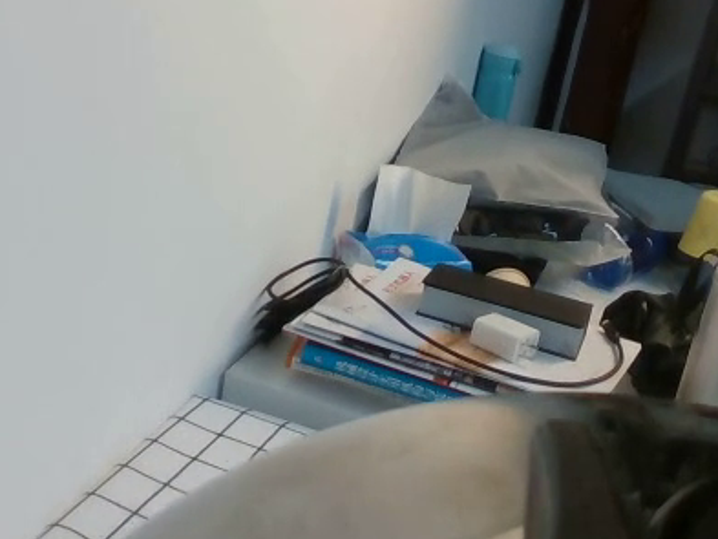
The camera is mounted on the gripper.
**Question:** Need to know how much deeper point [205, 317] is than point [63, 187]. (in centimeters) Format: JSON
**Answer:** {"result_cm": 33.3}

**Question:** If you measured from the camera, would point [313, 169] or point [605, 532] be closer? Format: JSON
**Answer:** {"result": "point [605, 532]"}

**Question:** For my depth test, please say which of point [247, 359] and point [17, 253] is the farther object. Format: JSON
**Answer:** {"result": "point [247, 359]"}

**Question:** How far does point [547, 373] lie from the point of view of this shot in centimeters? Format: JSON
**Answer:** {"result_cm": 133.5}

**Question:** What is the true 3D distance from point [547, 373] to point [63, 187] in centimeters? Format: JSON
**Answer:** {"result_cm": 73.0}

